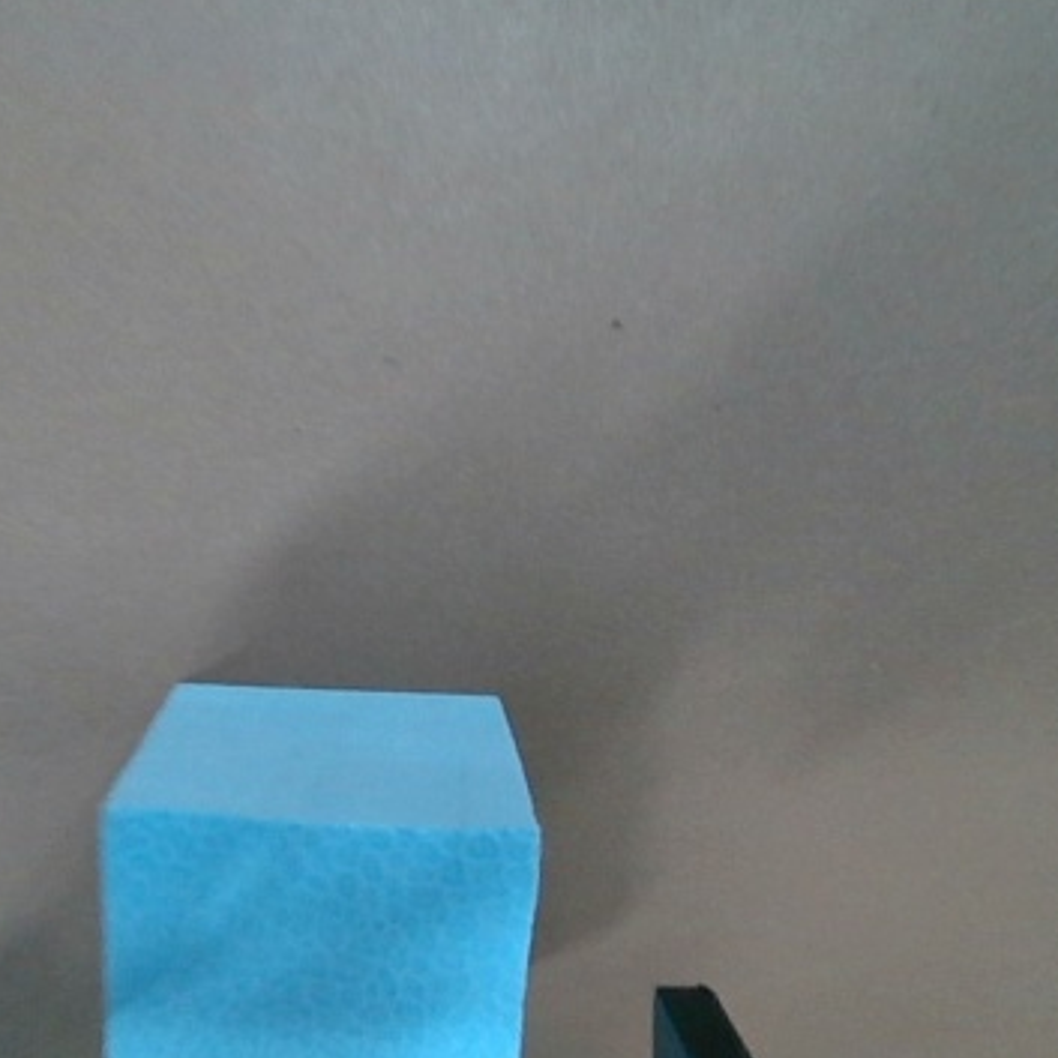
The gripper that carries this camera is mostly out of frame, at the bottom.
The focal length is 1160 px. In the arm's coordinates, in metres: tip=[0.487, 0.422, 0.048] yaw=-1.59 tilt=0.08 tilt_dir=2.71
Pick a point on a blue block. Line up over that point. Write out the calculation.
Blue block: pixel (322, 960)
Going straight down, the gripper lands at: (314, 1011)
Offset right in the image: about 0.003 m
Offset up in the image: about 0.020 m
Image right, in the arm's axes = (cos(yaw), sin(yaw)) = (cos(-1.59), sin(-1.59)) = (-0.019, -1.000)
Image up, in the arm's axes = (-sin(yaw), cos(yaw)) = (1.000, -0.019)
Move = offset right * image right + offset up * image up = 0.003 * (-0.019, -1.000) + 0.020 * (1.000, -0.019) = (0.020, -0.003) m
Goal = tip + move = (0.487, 0.422) + (0.020, -0.003) = (0.507, 0.419) m
Length of the move = sqrt(0.020^2 + (-0.003)^2) = 0.02022 m
Already lined up (within 0.02 m)? 0.02022 >= 0.02, so no
